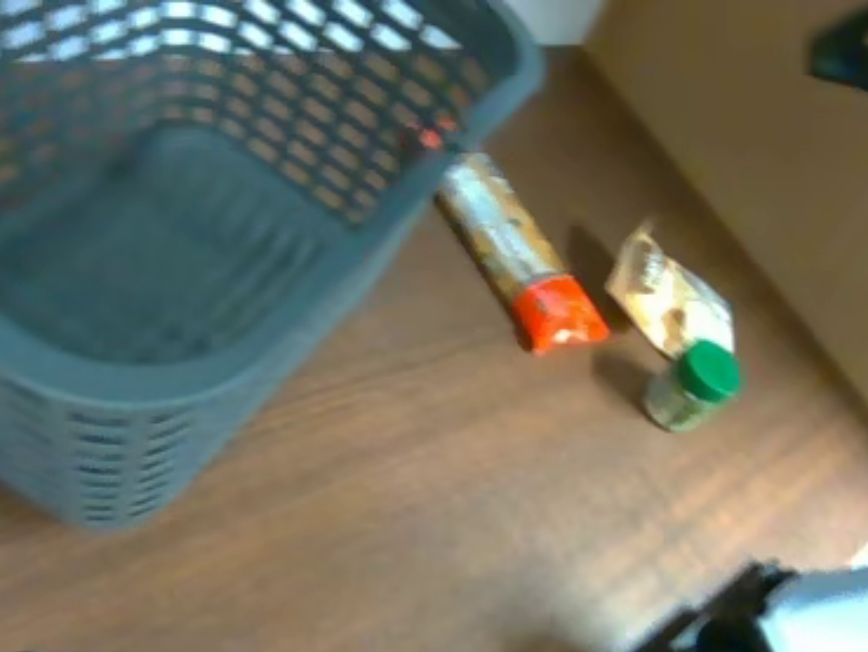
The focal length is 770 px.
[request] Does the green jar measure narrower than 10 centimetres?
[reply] yes
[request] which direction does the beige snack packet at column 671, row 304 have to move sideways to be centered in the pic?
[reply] left
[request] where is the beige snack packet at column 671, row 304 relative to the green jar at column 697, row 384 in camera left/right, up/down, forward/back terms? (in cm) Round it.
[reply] left: 0, then up: 10, then forward: 11
